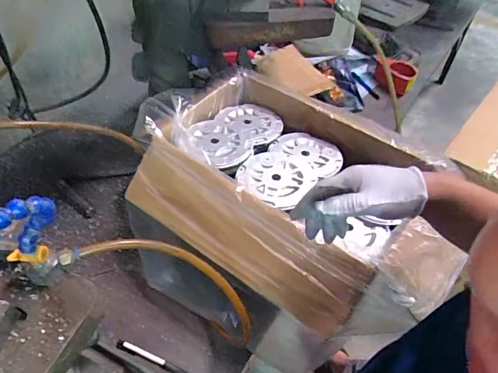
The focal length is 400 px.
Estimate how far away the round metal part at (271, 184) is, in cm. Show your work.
Edge pixels: (245, 161), (306, 193)
Actual size ≈ 12.0 cm
Apparent size = √((306 - 245)² + (193 - 161)²) = 69 px
Depth = focal length · actual size / apparent size = 400 · 12.0 / 69 = 69.6 cm
